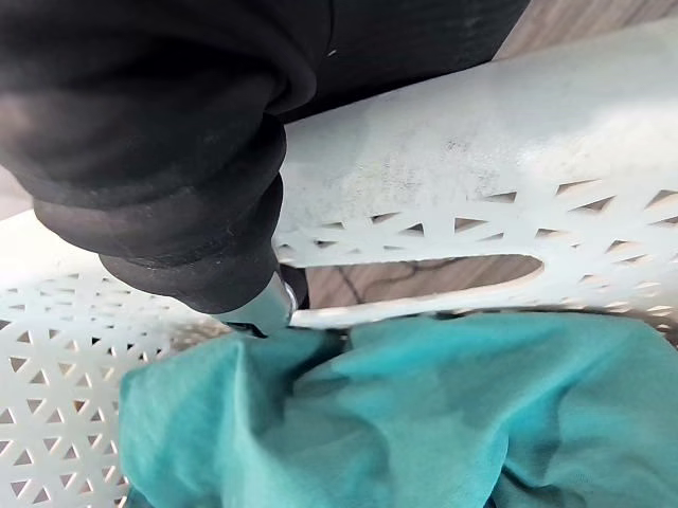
Which sits closer to the camera, the point at (616, 62) or the point at (503, 303), in this frame? point at (616, 62)
the camera and the point at (374, 361) less than 0.3 m apart? (Y/N) Y.
Give me the range from the camera to the point at (423, 140). Use m. Leave out the unit. 0.068
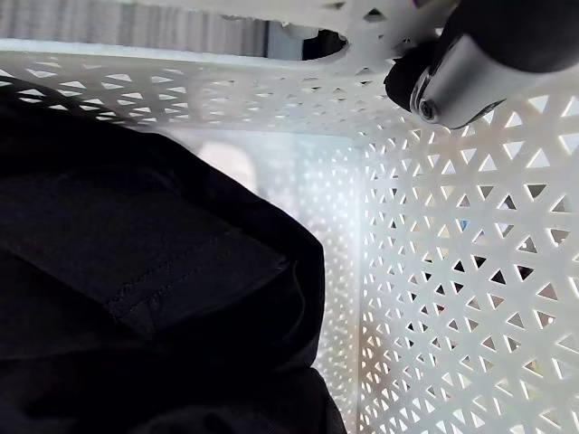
the camera and the point at (339, 13) less than 0.1 m apart? (Y/N) Y.
Give me the range from the camera to the point at (92, 13). Use m. Leave out the unit. 0.076
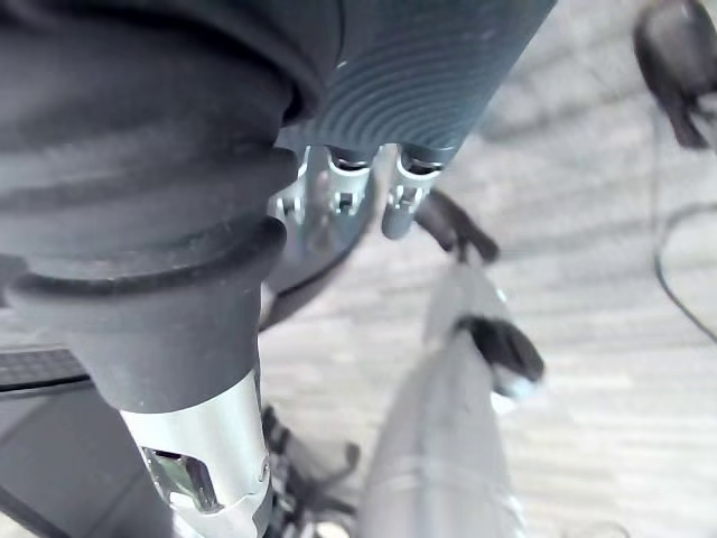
the camera and the point at (564, 322) less than 0.3 m apart? (Y/N) N.
Give me the range from the camera to the point at (652, 334). Use m. Leave out the unit. 0.647
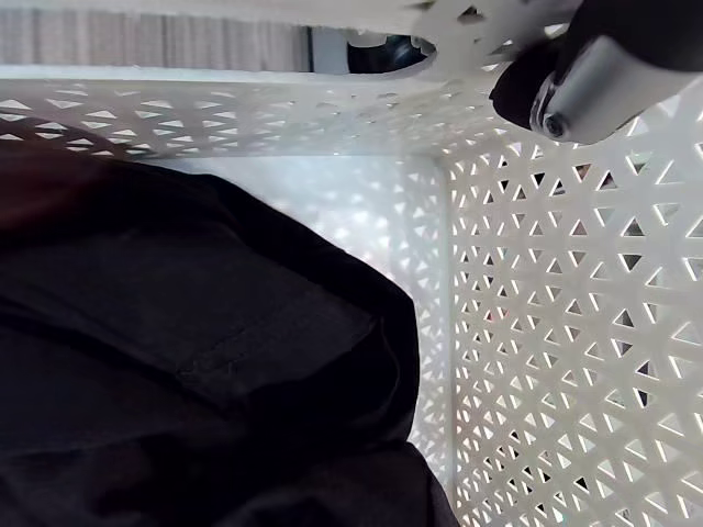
the camera and the point at (38, 177) less than 0.04 m apart? (Y/N) N.
Give me the range from the camera to the point at (272, 54). Use m. Leave out the unit. 0.054
